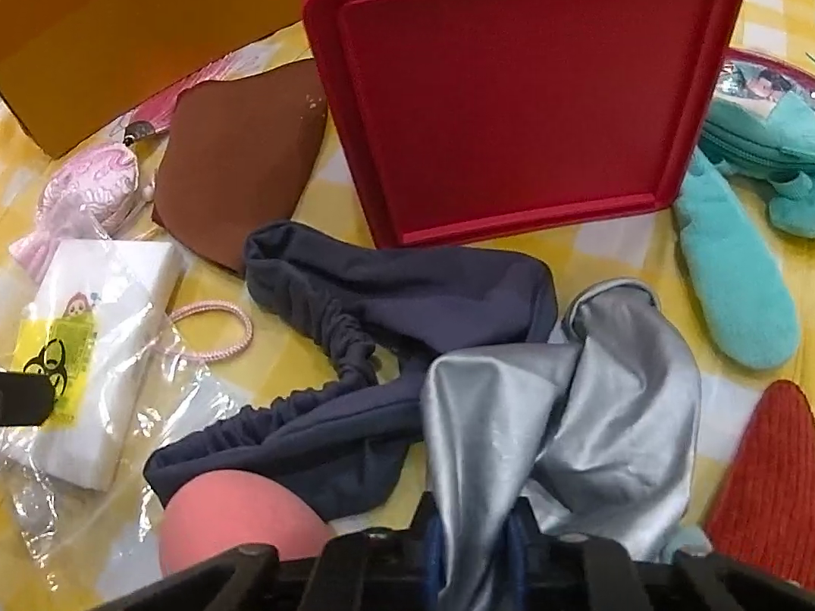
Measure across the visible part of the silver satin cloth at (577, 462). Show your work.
Actual size ≈ 6.8 cm
Endpoints: (427, 468), (693, 458)
Apparent size = sqrt((693 - 427)^2 + (468 - 458)^2) = 266 px
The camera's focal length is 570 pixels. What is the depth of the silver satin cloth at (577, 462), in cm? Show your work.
Depth = focal length * actual size / apparent size = 570 * 6.8 / 266 = 14.6 cm
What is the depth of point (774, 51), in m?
0.25
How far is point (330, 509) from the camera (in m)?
0.16
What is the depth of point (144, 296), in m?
0.18
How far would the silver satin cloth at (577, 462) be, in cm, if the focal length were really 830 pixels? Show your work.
Depth = focal length * actual size / apparent size = 830 * 6.8 / 266 = 21.2 cm
